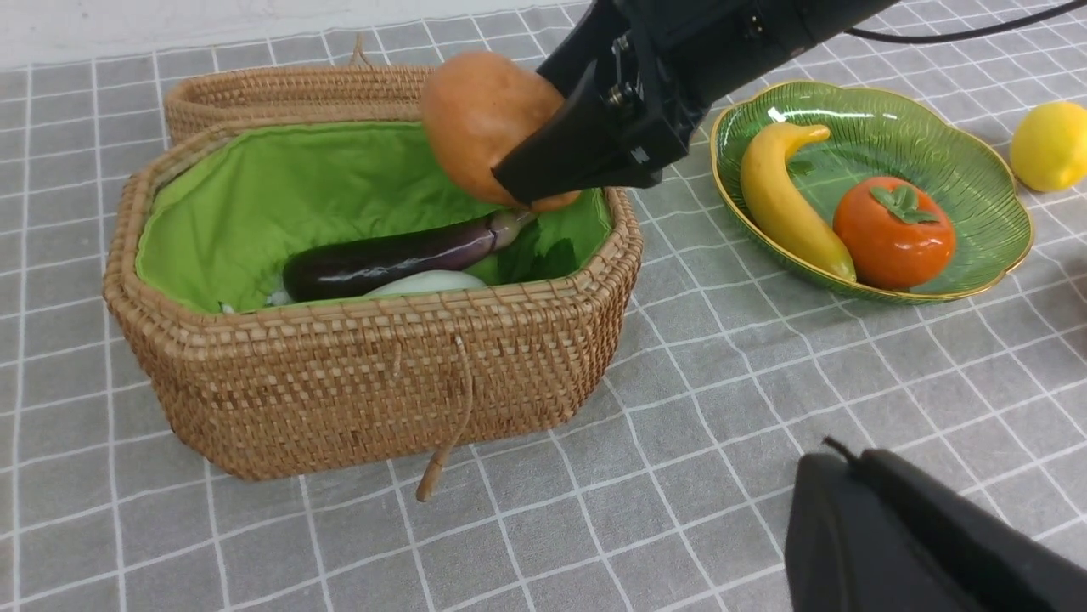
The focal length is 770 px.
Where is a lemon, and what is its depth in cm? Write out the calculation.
Position in the image: (1049, 144)
Opposite edges: (1047, 103), (1047, 192)
Span in pixels = 192 - 103 = 89 px
True span ≈ 7.9 cm
Distance = focal length * true span / span in pixels = 770 * 7.9 / 89 = 68.3 cm
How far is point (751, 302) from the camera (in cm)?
58.4
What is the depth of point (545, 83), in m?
0.380
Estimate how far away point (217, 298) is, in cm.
46.5
